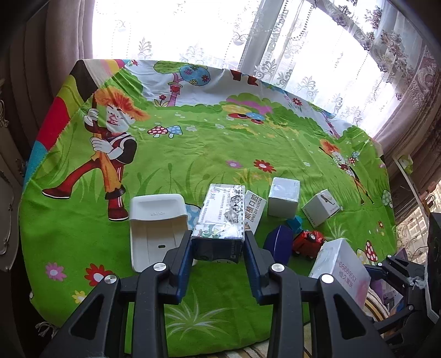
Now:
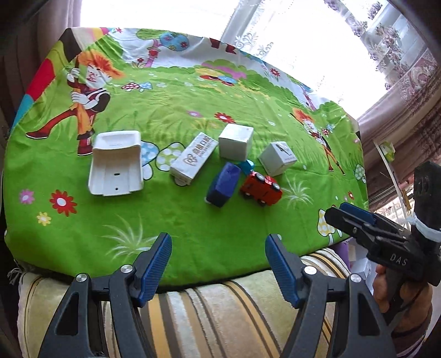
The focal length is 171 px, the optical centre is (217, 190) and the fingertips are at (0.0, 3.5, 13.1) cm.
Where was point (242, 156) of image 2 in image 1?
[292, 214]
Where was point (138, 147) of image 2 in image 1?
[185, 217]
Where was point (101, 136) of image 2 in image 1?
[137, 202]
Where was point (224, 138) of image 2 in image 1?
[275, 197]
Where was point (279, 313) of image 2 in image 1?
out of view
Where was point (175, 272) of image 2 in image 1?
[235, 340]
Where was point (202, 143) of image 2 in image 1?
[251, 203]
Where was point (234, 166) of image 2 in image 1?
[286, 227]
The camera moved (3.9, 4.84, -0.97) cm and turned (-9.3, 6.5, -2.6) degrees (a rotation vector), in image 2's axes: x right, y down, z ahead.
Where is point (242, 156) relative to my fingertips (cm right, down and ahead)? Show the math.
In image 1: (292, 214)
Lens distortion: too large to triangulate
Depth ≈ 23.2 cm
Right of the camera ≈ 3.4 cm
Down from the camera ≈ -4.8 cm
From the fingertips = (right, down, depth) - fingertips = (3.4, -4.8, 23.2) - (0.0, 3.5, 13.1) = (3.4, -8.3, 10.1) cm
Between the fingers? no
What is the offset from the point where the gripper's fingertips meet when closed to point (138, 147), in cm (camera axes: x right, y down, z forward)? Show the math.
In image 1: (185, 217)
Lens distortion: too large to triangulate
Depth ≈ 18.2 cm
Right of the camera ≈ -9.3 cm
Down from the camera ≈ -5.1 cm
From the fingertips = (right, down, depth) - fingertips = (-9.3, -5.1, 18.2) - (0.0, 3.5, 13.1) = (-9.3, -8.6, 5.1) cm
Between the fingers? no
